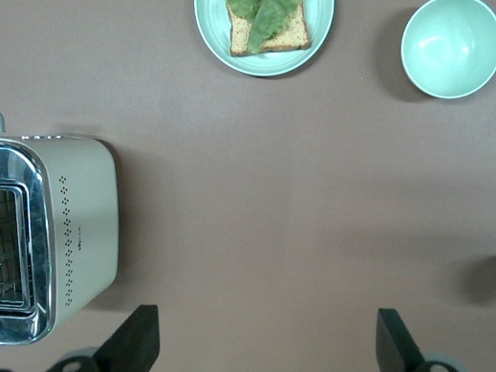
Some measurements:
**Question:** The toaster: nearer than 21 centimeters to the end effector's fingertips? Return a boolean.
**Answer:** False

